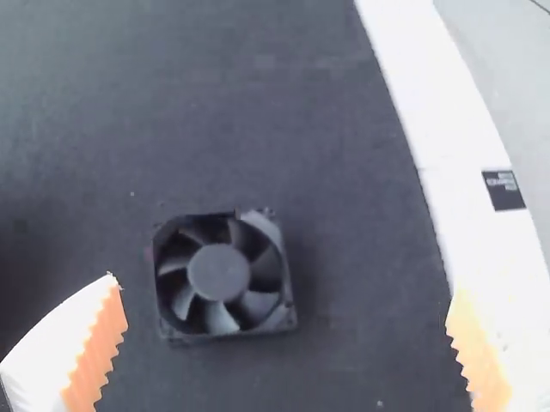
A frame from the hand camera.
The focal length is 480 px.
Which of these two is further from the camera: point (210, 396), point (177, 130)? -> point (177, 130)
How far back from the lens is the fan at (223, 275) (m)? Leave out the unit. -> 0.317
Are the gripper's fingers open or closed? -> The gripper's fingers are wide open.
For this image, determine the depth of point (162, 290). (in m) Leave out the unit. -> 0.311
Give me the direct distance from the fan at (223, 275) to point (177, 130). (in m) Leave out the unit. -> 0.151
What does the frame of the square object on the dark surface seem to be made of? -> black plastic
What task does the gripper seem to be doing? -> reaching to pick something up
